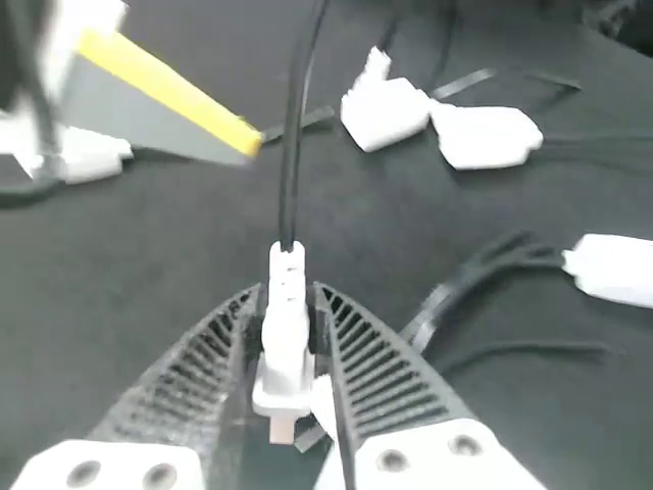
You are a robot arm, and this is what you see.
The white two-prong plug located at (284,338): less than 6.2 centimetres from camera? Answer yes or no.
no
